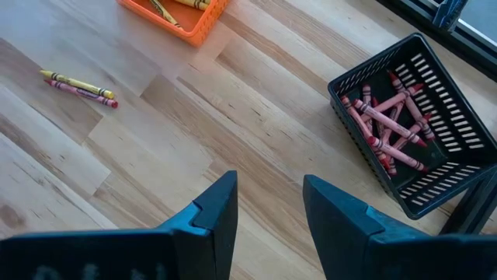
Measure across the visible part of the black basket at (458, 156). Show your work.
Actual size ≈ 15.4 cm
Opposite edges: (372, 57), (457, 193)
Apparent size = √((457 − 372)² + (193 − 57)²) = 160 px
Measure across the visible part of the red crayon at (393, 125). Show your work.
Actual size ≈ 9.3 cm
Opposite edges: (353, 101), (425, 145)
Apparent size = √((425 − 353)² + (145 − 101)²) = 84 px
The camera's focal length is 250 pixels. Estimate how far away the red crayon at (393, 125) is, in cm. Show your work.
Distance from the camera = focal length × actual size ÷ apparent size = 250 × 9.3 ÷ 84 = 27.7 cm
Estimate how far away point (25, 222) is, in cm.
28.5
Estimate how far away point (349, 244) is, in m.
0.069
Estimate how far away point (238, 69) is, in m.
0.305
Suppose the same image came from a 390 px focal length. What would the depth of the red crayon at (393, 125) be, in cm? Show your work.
Distance from the camera = focal length × actual size ÷ apparent size = 390 × 9.3 ÷ 84 = 43.2 cm
